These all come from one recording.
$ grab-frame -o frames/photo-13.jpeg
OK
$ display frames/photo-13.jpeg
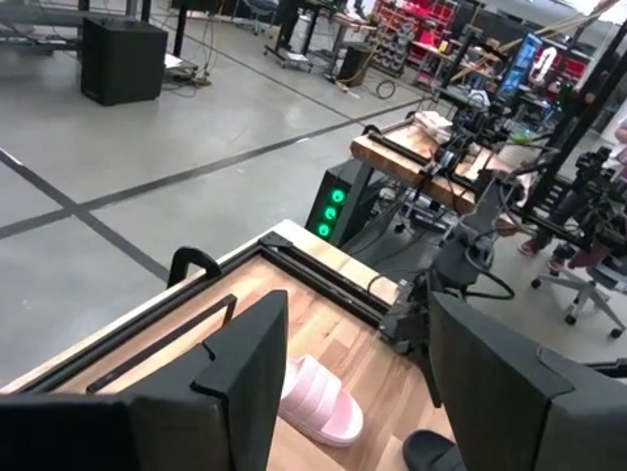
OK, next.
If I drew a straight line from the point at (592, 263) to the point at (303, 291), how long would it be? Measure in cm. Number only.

272

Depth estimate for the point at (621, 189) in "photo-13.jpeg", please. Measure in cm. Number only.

164

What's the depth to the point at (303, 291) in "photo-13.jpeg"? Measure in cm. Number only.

89

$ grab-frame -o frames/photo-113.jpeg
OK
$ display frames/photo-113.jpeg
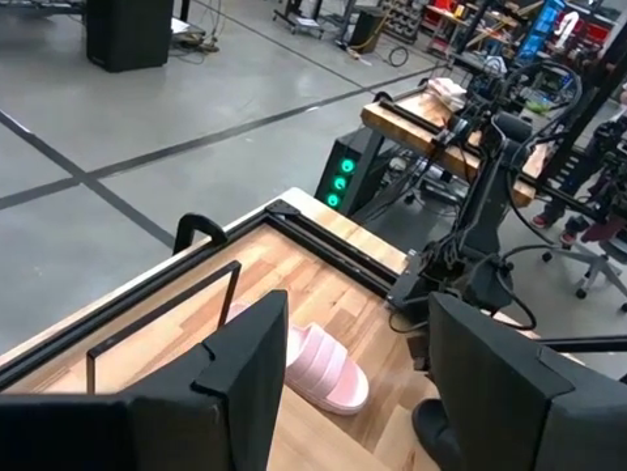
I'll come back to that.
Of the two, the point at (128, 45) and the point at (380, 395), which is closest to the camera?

point at (380, 395)

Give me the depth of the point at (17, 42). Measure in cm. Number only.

321

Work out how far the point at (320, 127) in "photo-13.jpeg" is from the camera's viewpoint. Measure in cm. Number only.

461

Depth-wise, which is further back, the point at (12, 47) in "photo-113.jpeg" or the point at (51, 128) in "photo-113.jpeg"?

point at (12, 47) in "photo-113.jpeg"

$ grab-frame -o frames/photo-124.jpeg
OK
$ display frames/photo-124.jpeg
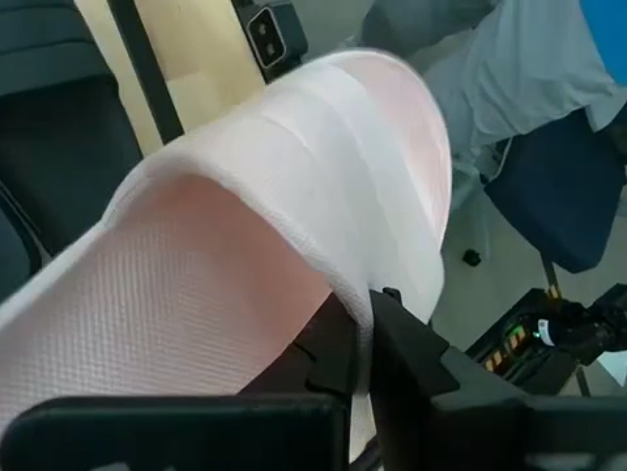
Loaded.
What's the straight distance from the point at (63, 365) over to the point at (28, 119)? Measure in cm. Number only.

20

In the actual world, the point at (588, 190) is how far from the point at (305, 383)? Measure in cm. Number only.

142

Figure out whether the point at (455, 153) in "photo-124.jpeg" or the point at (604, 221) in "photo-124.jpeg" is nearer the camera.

point at (455, 153) in "photo-124.jpeg"

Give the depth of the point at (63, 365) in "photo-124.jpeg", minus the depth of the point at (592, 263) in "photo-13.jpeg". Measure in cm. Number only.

-271

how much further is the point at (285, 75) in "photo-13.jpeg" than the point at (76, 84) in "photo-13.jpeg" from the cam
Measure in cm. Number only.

236

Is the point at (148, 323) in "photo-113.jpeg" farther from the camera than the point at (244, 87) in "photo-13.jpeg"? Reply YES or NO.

NO.

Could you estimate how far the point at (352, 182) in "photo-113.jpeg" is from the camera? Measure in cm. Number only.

215

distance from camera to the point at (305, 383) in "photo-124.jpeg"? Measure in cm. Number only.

6

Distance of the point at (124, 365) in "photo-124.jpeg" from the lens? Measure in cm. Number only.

11

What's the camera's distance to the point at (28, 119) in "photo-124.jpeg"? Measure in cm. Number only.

25

